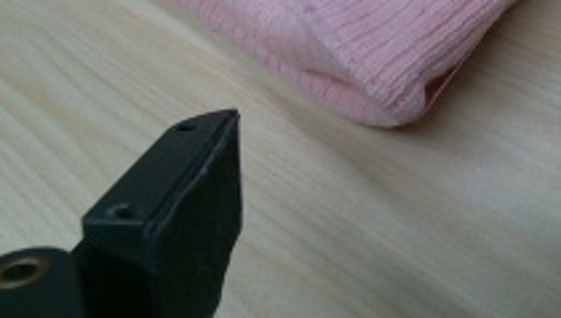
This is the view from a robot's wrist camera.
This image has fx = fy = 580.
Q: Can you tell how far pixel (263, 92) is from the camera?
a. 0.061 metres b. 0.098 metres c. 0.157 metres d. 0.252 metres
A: c
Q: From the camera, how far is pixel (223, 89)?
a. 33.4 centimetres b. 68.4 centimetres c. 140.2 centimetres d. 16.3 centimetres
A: d
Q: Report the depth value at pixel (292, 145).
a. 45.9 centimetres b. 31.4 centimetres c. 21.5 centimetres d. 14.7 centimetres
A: d
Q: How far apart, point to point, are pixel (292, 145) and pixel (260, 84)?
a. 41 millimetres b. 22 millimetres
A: b
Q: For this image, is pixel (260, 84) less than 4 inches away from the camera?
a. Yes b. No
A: b
